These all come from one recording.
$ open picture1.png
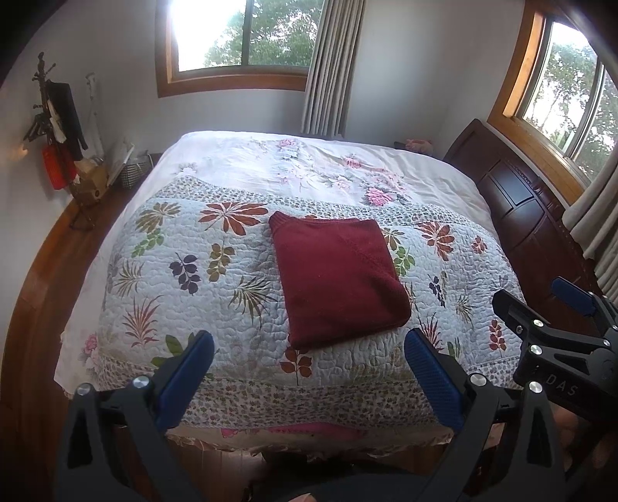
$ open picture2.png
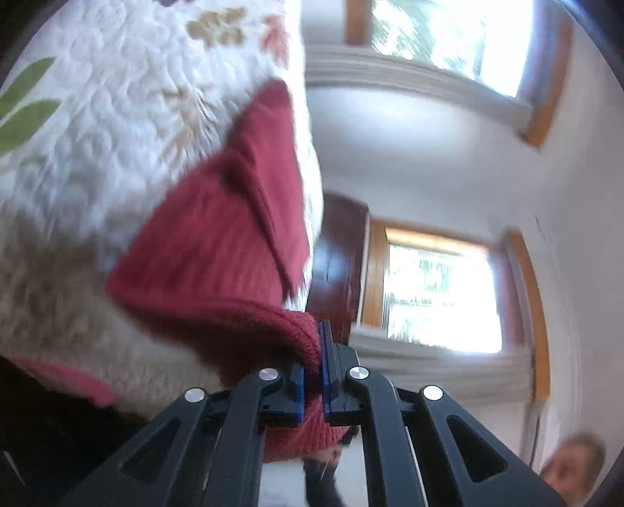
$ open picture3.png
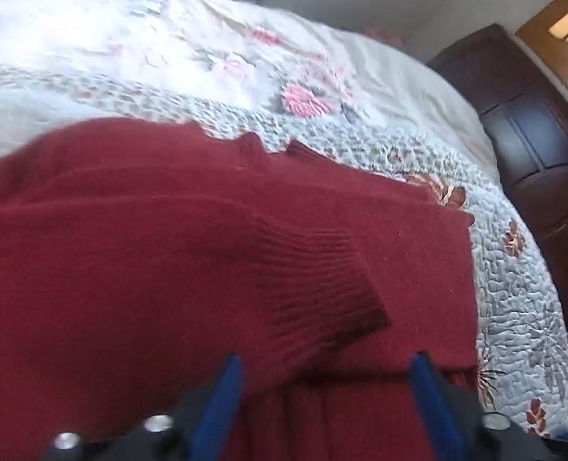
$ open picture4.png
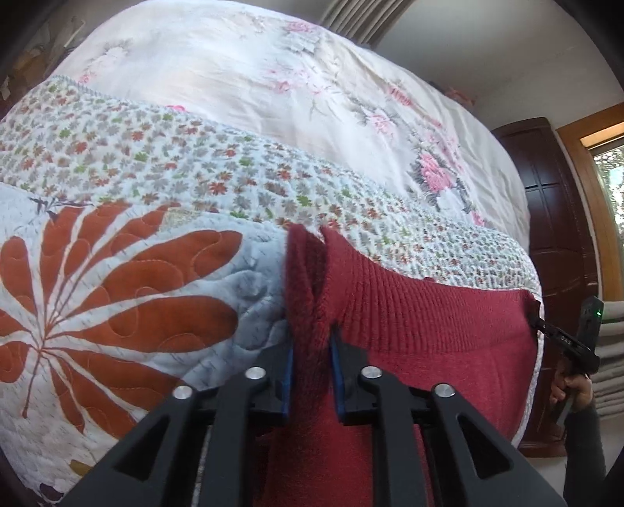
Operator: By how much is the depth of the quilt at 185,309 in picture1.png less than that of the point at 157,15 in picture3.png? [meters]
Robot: 0.325
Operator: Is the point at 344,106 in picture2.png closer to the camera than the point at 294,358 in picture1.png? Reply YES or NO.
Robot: NO
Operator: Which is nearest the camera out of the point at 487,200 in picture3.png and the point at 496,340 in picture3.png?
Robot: point at 496,340 in picture3.png
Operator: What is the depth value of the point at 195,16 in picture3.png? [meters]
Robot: 0.805
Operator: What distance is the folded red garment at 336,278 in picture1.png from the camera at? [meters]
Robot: 0.433
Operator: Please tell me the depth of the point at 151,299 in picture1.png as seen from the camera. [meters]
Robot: 0.399
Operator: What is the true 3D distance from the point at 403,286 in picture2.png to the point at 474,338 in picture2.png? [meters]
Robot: 0.812
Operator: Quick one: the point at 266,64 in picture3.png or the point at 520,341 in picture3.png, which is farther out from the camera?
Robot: point at 266,64 in picture3.png
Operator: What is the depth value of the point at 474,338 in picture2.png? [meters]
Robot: 1.609
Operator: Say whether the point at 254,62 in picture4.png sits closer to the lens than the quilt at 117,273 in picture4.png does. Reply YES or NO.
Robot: NO
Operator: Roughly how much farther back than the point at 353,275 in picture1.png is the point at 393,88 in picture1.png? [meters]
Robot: 1.091
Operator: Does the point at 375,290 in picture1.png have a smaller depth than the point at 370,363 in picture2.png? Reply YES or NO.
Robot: YES
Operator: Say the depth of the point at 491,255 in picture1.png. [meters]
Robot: 0.658
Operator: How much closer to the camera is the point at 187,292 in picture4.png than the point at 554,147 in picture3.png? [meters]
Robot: 0.771
